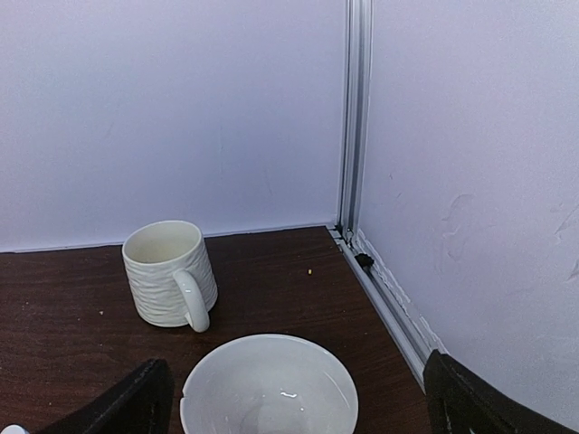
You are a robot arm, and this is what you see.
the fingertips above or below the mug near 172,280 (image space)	below
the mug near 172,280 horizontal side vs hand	left
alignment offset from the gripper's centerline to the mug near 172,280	4.7 in left, 3.3 in down
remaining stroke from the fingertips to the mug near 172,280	6.6 in
